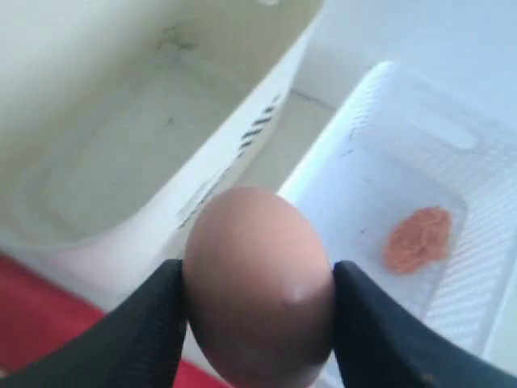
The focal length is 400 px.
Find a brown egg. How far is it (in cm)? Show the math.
Pixel: (257, 274)
Edges: (186, 288), (333, 288)
Size in pixels = 333 - 186 = 147 px
Actual size ≈ 3.8 cm
Distance from the camera = focal length × actual size / size in pixels = 400 × 3.8 / 147 = 10.3 cm
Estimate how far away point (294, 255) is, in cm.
10.0
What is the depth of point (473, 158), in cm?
32.2
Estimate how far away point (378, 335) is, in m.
0.081
